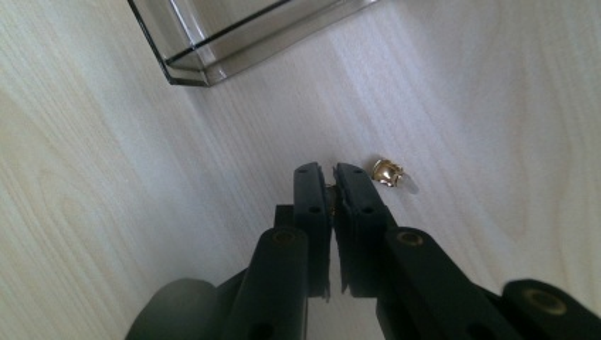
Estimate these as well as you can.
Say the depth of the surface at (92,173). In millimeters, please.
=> about 127 mm
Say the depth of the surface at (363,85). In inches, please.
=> about 4.5 in
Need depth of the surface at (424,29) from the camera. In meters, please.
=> about 0.110 m
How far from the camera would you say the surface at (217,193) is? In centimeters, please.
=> about 12.6 cm
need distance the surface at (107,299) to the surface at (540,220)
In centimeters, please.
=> about 19.1 cm
